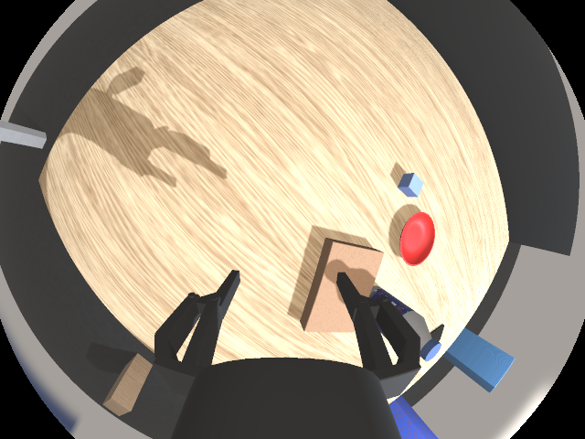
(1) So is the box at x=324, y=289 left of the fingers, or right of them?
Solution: right
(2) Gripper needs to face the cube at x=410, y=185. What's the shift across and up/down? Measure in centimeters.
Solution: right: 20.3 cm / up: 7.3 cm
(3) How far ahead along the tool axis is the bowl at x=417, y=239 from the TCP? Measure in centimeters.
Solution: 17.3 cm
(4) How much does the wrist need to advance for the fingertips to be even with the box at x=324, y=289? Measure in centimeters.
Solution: 10.5 cm
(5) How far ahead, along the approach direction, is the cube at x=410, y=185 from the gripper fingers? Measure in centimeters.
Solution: 14.9 cm
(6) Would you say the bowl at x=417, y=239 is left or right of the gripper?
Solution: right
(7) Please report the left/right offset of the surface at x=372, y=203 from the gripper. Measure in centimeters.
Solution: right: 13.7 cm
